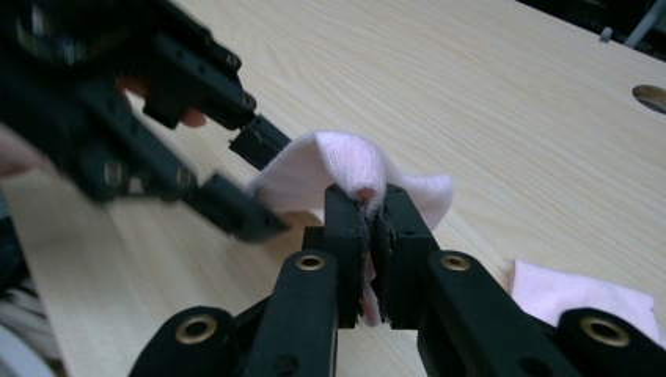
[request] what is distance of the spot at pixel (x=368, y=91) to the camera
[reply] About 32.4 centimeters
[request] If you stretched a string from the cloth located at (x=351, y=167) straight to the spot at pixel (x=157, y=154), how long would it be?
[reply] About 7.2 centimeters
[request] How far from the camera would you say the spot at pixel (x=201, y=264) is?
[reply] About 20.9 centimeters
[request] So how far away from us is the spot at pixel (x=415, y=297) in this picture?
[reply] About 7.5 centimeters
